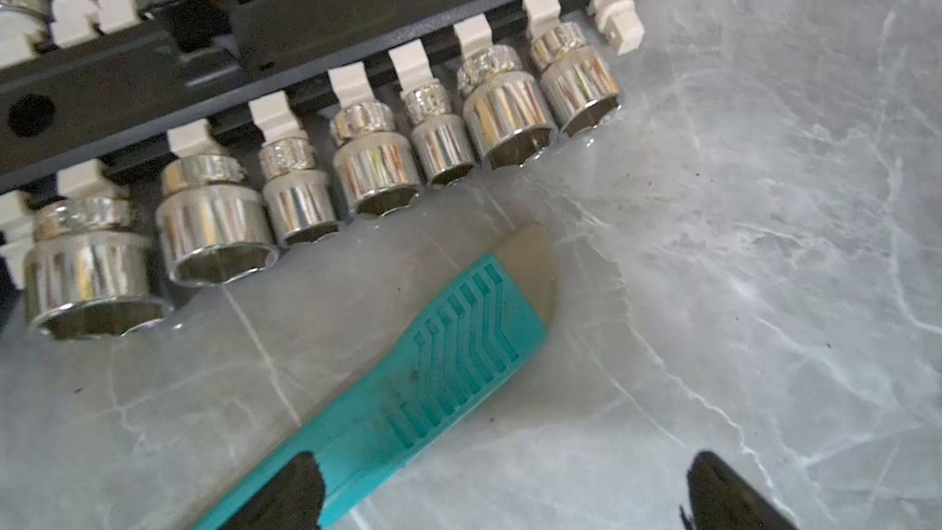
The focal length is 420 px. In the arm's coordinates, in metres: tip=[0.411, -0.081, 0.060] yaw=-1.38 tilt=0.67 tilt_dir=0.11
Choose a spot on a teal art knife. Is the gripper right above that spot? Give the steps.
Teal art knife: at (426, 384)
Spot straight below the gripper: (495, 431)
Gap right in the image: about -0.021 m
Gap up in the image: about 0.016 m
Image right, in the arm's axes = (cos(yaw), sin(yaw)) = (cos(-1.38), sin(-1.38)) = (0.190, -0.982)
Image up, in the arm's axes = (-sin(yaw), cos(yaw)) = (0.982, 0.190)
Move = gap right * image right + gap up * image up = -0.021 * (0.190, -0.982) + 0.016 * (0.982, 0.190) = (0.012, 0.024) m
New position = tip + move = (0.411, -0.081) + (0.012, 0.024) = (0.423, -0.057) m
Distance to move = sqrt(0.012^2 + 0.024^2) = 0.027 m
Lined up (within 0.02 m)? 0.027 >= 0.02, so no
